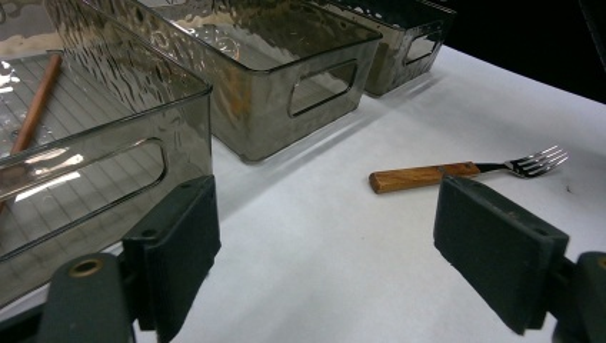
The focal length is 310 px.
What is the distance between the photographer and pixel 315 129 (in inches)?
10.92

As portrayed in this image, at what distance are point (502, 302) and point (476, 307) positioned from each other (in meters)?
0.125

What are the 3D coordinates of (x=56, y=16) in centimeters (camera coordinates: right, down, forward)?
(-22.7, -14.4, 28.4)

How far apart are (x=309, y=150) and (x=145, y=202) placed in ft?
0.443

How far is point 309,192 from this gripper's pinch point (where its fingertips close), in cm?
11.4

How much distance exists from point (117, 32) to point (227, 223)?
154 millimetres

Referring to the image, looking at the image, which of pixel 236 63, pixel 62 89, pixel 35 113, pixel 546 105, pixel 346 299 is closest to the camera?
pixel 346 299

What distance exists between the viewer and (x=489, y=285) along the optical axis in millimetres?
79

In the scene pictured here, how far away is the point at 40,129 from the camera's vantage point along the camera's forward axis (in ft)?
0.744

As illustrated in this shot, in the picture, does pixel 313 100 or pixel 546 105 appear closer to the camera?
pixel 313 100

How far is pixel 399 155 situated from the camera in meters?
0.278

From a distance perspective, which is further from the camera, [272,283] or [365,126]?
[365,126]

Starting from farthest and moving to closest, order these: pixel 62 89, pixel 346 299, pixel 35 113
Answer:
pixel 62 89 > pixel 35 113 > pixel 346 299

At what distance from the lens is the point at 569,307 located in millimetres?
62

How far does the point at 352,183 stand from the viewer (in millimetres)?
241

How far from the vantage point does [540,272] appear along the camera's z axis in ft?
0.215

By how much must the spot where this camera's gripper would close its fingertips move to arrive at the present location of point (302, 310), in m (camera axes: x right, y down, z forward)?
(-0.010, 0.065, 0.049)

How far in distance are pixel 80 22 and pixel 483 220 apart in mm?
316

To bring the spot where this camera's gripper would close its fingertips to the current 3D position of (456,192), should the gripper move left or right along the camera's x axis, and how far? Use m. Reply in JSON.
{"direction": "right", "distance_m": 0.035}

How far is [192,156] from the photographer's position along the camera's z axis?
0.180 metres

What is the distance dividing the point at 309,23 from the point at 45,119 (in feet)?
0.819

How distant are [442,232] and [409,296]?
0.098 meters

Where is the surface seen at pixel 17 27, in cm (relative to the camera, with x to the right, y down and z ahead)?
(-26.5, -13.4, 28.7)

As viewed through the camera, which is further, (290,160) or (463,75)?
(463,75)

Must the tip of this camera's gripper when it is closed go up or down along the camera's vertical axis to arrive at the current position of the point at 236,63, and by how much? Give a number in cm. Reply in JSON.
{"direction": "up", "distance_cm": 7.4}

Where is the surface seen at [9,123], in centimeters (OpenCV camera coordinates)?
(-21.6, -3.6, 22.7)

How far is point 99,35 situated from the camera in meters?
0.236
